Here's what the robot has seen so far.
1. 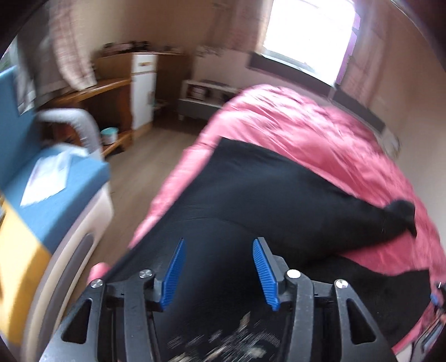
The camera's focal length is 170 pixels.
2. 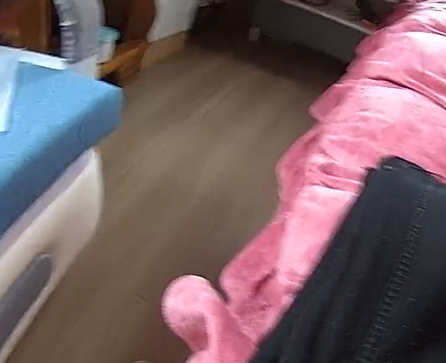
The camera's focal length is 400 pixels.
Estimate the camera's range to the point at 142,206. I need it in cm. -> The depth is 87.0cm.
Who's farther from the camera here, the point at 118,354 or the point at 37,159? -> The point at 118,354 is further.
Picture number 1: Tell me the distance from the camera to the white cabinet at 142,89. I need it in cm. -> I'd estimate 105.0cm.
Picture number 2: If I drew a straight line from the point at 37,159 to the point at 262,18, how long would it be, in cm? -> Somewhere around 140.5cm.
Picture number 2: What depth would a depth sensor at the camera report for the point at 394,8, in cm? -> The camera is 149.3cm from the point at 394,8.
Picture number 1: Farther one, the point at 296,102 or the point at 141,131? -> The point at 141,131, it's more distant.
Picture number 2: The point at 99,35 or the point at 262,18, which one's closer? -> I'd say the point at 99,35.
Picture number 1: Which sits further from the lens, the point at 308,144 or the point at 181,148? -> The farther one is the point at 181,148.
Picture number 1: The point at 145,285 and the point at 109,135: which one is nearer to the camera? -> The closer one is the point at 145,285.
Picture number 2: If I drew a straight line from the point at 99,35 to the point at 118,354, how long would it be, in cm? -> Approximately 52.5cm.
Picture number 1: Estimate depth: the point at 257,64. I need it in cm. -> That's 132.8cm.
